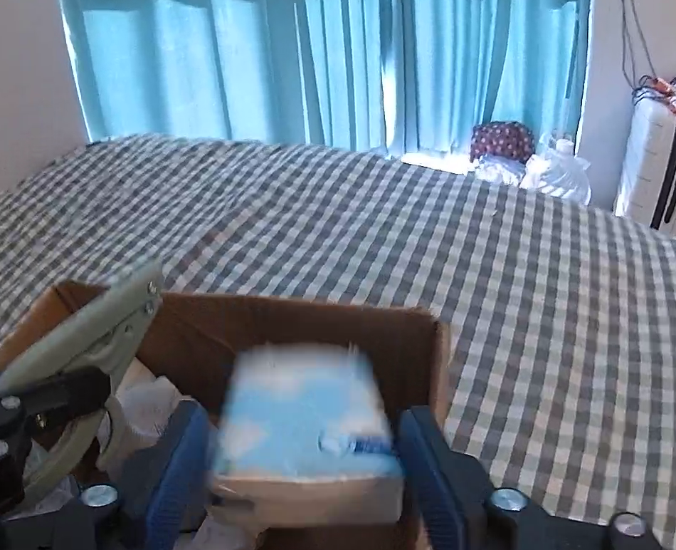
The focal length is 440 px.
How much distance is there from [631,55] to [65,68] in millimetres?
1947

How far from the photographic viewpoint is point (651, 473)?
194mm

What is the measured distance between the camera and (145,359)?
0.234 metres

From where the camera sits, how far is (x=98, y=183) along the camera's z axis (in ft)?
1.716

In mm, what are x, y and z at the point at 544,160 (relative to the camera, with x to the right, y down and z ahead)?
(694, -387, 1328)

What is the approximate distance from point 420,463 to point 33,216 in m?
0.578

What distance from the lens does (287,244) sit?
385 millimetres

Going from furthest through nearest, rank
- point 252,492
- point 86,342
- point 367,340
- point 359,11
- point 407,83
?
point 407,83 → point 359,11 → point 367,340 → point 86,342 → point 252,492

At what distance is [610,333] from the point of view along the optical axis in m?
0.277

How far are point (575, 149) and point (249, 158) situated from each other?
5.773 ft

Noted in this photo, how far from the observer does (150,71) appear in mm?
858

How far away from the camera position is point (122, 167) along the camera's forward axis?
1.842ft

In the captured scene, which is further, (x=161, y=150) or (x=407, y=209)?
(x=161, y=150)

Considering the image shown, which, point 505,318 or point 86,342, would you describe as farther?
point 505,318

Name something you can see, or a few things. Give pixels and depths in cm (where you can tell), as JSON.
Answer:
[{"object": "checked bedspread", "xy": [624, 333], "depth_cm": 27.4}, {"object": "blue tissue pack", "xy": [304, 425]}]

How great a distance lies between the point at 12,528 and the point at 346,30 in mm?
1726

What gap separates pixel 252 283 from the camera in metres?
0.351

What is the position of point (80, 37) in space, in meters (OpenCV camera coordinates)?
(-0.466, -0.453, 0.626)
